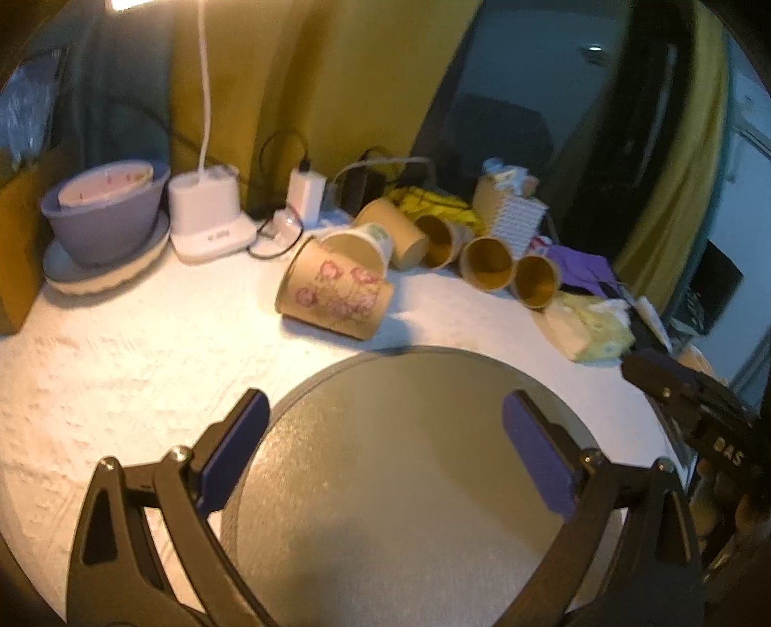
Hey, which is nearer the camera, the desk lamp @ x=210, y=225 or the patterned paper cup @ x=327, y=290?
patterned paper cup
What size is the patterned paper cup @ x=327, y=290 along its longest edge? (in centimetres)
8.2
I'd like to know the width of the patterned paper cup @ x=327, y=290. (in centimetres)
5.8
